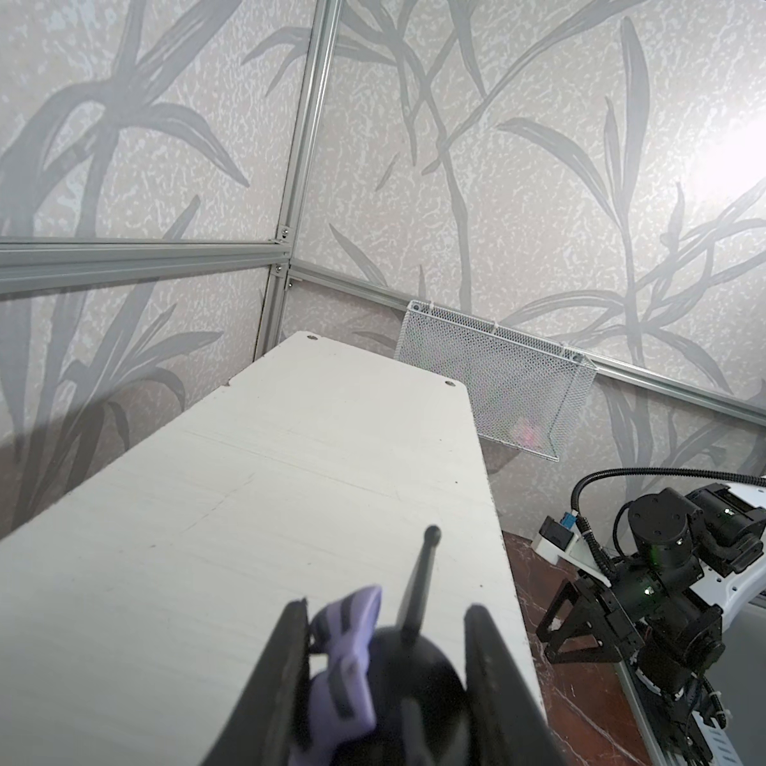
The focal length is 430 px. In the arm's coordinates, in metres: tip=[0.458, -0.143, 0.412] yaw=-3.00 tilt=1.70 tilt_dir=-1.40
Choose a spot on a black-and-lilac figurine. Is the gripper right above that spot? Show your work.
Black-and-lilac figurine: at (351, 656)
Going straight down, the gripper lands at: (394, 629)
Offset right in the picture ≈ -0.010 m
Offset up in the picture ≈ -0.014 m
Picture right, in the arm's axes = (cos(yaw), sin(yaw)) = (cos(-3.00), sin(-3.00)) = (-0.990, -0.141)
Picture up, in the arm's axes = (-sin(yaw), cos(yaw)) = (0.141, -0.990)
Move = offset right · picture right + offset up · picture up = -0.010 · (-0.990, -0.141) + (-0.014) · (0.141, -0.990) = (0.008, 0.015) m
New position = tip + move = (0.458, -0.143) + (0.008, 0.015) = (0.466, -0.128) m
Length of the move = √(0.008² + 0.015²) = 0.017 m
Lined up (within 0.02 m)? 0.017 < 0.02, so yes
